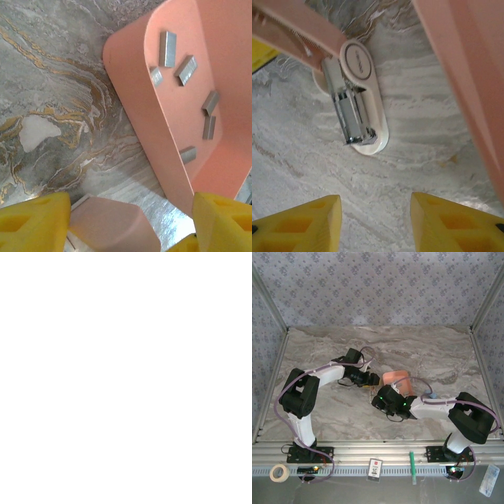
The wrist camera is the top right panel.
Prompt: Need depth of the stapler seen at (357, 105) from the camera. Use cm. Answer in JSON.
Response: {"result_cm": 11.6}

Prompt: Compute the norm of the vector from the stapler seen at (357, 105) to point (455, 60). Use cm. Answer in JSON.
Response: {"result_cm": 5.5}

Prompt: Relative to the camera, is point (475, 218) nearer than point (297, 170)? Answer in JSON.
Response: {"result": true}

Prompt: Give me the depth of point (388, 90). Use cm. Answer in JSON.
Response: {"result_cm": 12.1}

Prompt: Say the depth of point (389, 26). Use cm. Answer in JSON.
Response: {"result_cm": 11.4}

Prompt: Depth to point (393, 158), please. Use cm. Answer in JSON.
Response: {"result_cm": 12.7}

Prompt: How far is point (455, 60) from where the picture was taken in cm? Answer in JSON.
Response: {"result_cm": 9.6}

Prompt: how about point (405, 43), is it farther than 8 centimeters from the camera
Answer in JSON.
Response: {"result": true}

